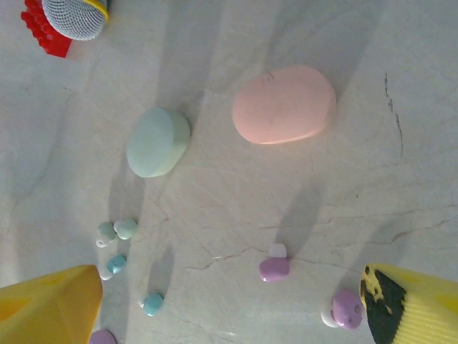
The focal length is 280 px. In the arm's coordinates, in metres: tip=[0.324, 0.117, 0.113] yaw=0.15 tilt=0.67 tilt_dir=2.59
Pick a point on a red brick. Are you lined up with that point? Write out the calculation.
Red brick: pixel (46, 32)
Going straight down, the gripper lands at: (312, 220)
Error right in the picture ≈ -0.268 m
Error up in the picture ≈ 0.176 m
Picture right, in the arm's axes = (cos(yaw), sin(yaw)) = (cos(0.15), sin(0.15)) = (0.989, 0.149)
Picture up, in the arm's axes = (-sin(yaw), cos(yaw)) = (-0.149, 0.989)
Move = error right · picture right + error up · picture up = -0.268 · (0.989, 0.149) + 0.176 · (-0.149, 0.989) = (-0.291, 0.134) m
New position = tip + move = (0.324, 0.117) + (-0.291, 0.134) = (0.033, 0.251) m
Length of the move = √((-0.291)² + 0.134²) = 0.320 m
Lined up (within 0.02 m)? 0.320 ≥ 0.02, so no
